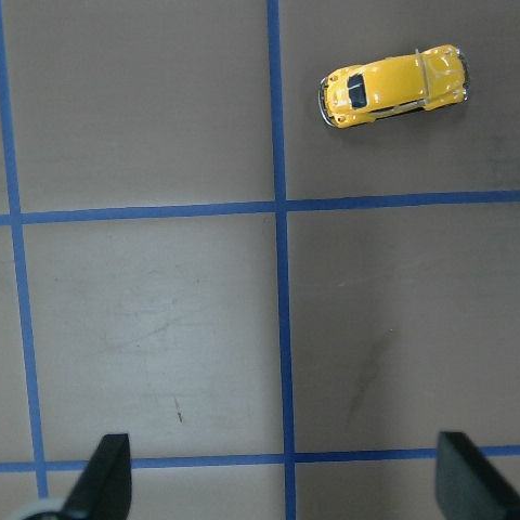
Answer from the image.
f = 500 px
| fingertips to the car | 34 centimeters |
